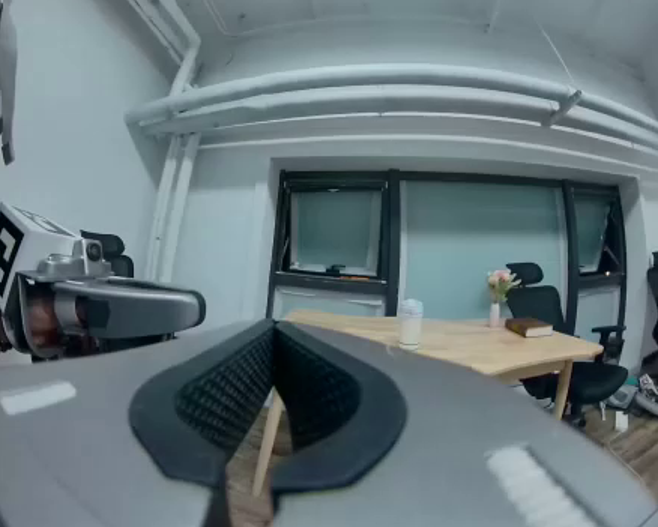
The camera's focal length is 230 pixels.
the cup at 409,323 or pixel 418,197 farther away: pixel 418,197
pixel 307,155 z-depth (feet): 5.0
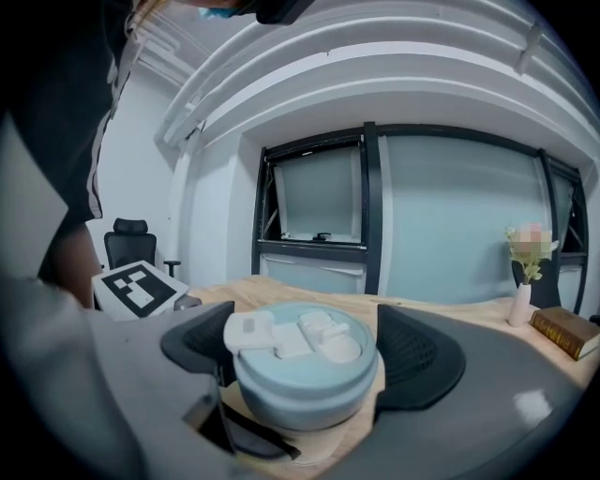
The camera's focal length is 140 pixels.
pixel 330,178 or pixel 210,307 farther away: pixel 330,178
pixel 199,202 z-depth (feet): 4.0
